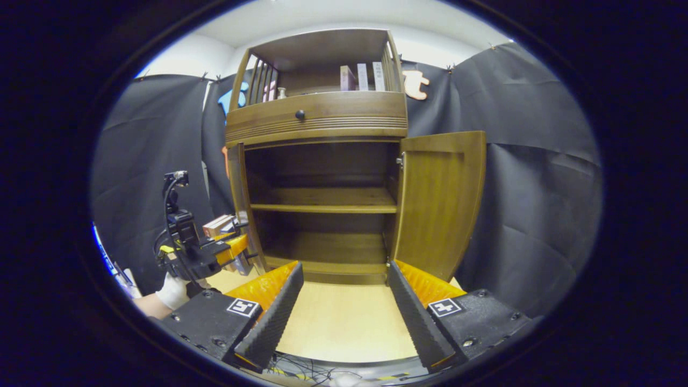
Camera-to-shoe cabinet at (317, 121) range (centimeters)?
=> Around 41 centimeters.
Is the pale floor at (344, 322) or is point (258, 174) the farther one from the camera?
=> Point (258, 174).
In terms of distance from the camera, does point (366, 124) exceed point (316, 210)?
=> No.
